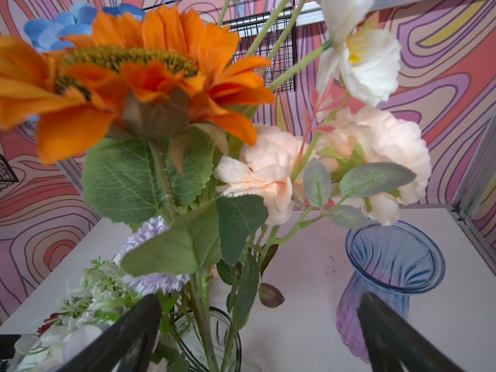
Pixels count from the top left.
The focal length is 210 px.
> To approach the lilac pompom from the side facing the broad leaf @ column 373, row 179, do I come in from the left or right, in the camera view?
Right.
> Which side edge, left or right, would the lilac pompom leave the frame through if it took the shortest horizontal path out?
Left.
> Say the broad leaf is blown leftward. Does it drift toward the middle or the edge of the image?
The middle.
